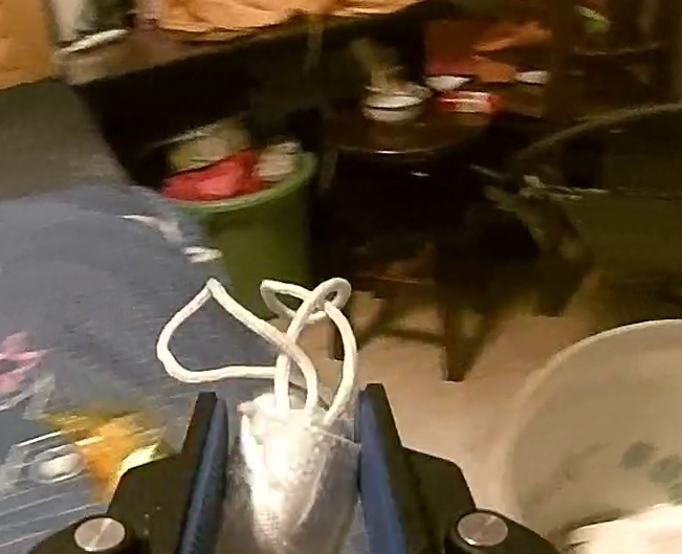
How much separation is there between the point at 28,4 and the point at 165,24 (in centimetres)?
43.6

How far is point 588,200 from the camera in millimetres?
1038

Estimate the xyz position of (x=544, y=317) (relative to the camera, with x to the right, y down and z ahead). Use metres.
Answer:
(0.430, 0.087, 1.308)

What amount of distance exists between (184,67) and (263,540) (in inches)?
51.47

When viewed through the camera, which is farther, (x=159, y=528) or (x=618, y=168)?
(x=618, y=168)

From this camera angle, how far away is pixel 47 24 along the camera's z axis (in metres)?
1.565

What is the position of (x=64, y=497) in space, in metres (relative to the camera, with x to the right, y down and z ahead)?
(-0.156, 0.129, 0.329)

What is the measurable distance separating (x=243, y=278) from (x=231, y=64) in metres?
0.459

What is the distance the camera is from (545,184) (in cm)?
104.8

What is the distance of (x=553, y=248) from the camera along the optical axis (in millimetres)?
1299

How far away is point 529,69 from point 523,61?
0.022 m

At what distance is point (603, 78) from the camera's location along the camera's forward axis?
1236 millimetres

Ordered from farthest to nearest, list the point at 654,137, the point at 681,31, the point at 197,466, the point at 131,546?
the point at 681,31
the point at 654,137
the point at 197,466
the point at 131,546

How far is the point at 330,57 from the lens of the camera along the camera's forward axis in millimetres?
1354

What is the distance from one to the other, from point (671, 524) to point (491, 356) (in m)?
0.818

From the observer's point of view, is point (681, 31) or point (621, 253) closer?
point (621, 253)

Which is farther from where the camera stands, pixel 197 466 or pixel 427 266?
pixel 427 266

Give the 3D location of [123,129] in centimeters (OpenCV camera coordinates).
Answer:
(-45.5, -31.0, 126.8)

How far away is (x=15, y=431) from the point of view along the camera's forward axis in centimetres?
38.3

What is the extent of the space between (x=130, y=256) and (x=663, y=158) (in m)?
0.627

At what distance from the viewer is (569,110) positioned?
45.19 inches

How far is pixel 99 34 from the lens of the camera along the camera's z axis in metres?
1.532

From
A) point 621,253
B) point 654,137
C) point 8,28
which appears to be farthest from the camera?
point 8,28
